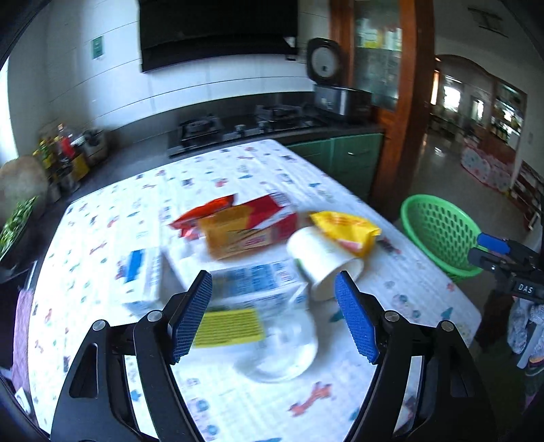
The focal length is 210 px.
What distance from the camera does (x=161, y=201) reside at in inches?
17.02

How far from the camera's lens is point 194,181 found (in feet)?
1.618

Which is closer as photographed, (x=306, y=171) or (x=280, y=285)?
(x=280, y=285)

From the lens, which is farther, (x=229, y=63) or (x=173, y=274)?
(x=229, y=63)

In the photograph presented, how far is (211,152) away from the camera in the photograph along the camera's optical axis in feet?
2.073

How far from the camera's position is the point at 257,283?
21.6cm

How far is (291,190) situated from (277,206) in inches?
6.33

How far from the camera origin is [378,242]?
1.061 feet

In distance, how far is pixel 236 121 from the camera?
1.000 meters

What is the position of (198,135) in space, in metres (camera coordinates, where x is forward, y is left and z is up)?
(0.816, 0.326, 0.362)

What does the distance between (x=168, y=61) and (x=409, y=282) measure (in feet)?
4.062

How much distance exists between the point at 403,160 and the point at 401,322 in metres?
1.287

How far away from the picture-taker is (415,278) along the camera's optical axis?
0.260 m

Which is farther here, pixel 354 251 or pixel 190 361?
pixel 354 251

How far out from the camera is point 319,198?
16.66 inches

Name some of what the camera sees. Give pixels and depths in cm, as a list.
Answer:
- printed cloth (101, 238): 34.3 cm
- green perforated plastic basket (438, 231): 47.7 cm

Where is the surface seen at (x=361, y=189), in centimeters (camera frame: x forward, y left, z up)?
(122.3, -55.0, 18.6)

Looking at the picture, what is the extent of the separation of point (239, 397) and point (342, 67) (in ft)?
4.878
